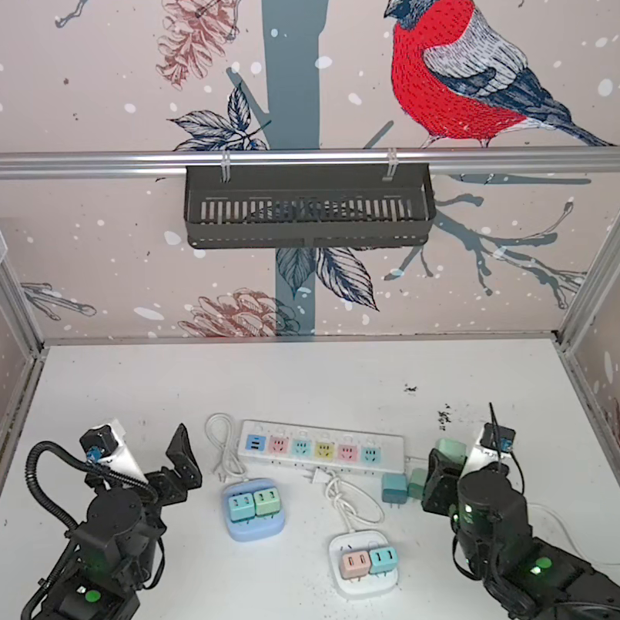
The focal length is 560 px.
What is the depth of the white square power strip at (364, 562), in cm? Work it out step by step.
Edge pixels: (364, 527), (364, 596)
Actual size ≈ 10.6 cm
Size in pixels = 596 - 527 = 69 px
Distance = focal length × actual size / size in pixels = 560 × 10.6 / 69 = 86.0 cm
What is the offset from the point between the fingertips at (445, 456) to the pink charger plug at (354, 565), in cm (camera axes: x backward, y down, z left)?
-0.5, 16.3, 13.3
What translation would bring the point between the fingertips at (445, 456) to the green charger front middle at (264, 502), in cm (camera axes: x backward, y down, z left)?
-7.8, 8.4, 26.8
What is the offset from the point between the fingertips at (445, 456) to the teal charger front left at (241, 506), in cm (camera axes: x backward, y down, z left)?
-6.8, 8.8, 30.5
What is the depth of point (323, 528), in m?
0.950
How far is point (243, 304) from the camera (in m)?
1.213
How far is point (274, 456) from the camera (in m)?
1.010
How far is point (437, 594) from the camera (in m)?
0.881
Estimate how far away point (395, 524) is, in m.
0.954
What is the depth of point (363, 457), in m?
1.008
